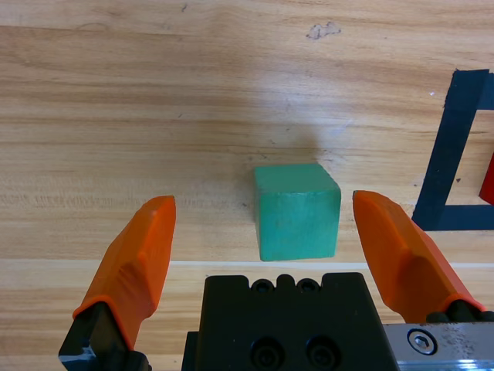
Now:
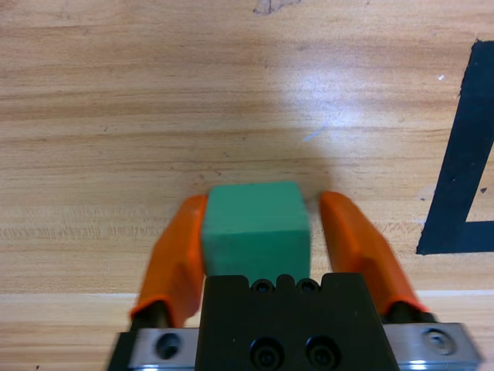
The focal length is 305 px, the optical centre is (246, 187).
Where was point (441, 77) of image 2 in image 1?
[431, 93]
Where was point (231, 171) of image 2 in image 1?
[274, 155]
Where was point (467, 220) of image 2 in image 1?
[446, 204]
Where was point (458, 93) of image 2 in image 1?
[443, 106]
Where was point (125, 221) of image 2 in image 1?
[181, 194]
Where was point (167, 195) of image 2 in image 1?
[220, 173]
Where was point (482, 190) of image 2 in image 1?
[457, 180]
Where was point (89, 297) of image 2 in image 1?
hidden
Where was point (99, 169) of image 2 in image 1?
[167, 148]
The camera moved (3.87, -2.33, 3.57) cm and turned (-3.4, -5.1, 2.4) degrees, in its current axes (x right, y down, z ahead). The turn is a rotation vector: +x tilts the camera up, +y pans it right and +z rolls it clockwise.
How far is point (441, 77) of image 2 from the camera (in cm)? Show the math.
In image 1: (431, 93)
Lens distortion: small
Corrected for the turn = (431, 93) rotated by (3.4, 5.1, -2.4) degrees = (470, 57)
Shift in x = 470 − 441 = 29 px
Pixels from centre = 470 − 246 = 224 px
Depth = (focal length × move right − pixels from centre × move ahead) ÷ shift = (305 × 3.87 − 224 × 3.57) ÷ 29 = (1180.35 − 799.68) ÷ 29 = 380.67 ÷ 29 = 13.1 cm
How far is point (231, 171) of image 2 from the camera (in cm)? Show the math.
In image 1: (274, 155)
Lens distortion: small
Corrected for the turn = (274, 155) rotated by (3.4, 5.1, -2.4) degrees = (300, 134)
Shift in x = 300 − 231 = 69 px
Pixels from centre = 300 − 246 = 54 px
Depth = (focal length × move right − pixels from centre × move ahead) ÷ shift = (305 × 3.87 − 54 × 3.57) ÷ 69 = (1180.35 − 192.78) ÷ 69 = 987.57 ÷ 69 = 14.3 cm
